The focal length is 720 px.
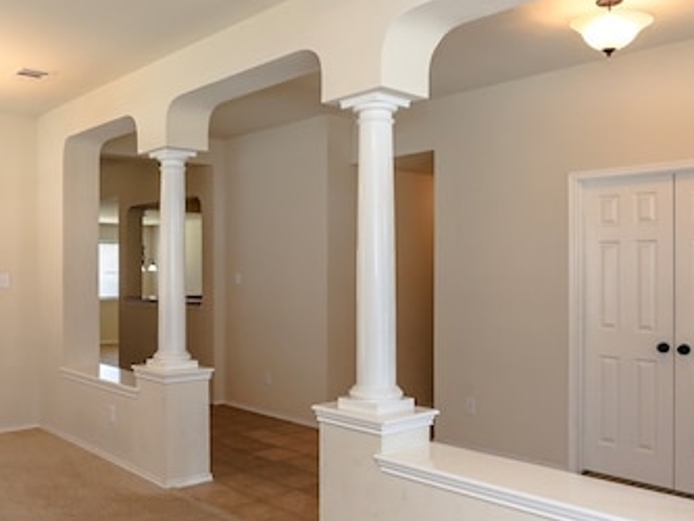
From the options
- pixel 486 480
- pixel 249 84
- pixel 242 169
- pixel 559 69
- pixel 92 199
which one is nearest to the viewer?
pixel 486 480

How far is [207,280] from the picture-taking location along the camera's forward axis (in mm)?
7142

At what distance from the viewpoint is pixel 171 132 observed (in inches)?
170

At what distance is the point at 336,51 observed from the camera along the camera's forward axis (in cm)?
321

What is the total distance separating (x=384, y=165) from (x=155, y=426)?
2.33 metres

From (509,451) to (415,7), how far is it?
10.6 ft

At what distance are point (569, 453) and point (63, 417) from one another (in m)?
3.74

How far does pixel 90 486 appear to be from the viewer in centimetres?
429

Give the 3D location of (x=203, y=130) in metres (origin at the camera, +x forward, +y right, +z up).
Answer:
(4.46, -0.89, 0.80)

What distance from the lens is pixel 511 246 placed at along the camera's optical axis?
198 inches

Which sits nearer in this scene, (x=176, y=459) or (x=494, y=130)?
(x=176, y=459)

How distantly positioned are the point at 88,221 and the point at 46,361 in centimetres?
122

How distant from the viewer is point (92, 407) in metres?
5.12

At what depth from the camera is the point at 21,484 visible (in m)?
4.31

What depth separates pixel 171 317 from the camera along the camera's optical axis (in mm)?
4492

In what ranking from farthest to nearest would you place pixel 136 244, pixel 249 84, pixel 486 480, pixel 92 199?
pixel 136 244, pixel 92 199, pixel 249 84, pixel 486 480

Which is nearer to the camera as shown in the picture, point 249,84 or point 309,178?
point 249,84

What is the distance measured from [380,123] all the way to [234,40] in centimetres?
110

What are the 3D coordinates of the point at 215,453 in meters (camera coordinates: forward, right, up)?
(5.18, -0.96, -1.41)

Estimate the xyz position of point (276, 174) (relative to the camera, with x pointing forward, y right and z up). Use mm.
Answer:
(6578, -653, 781)

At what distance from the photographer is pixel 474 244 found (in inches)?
206

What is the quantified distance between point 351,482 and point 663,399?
2359 millimetres

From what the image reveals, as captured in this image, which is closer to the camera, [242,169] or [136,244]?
[242,169]
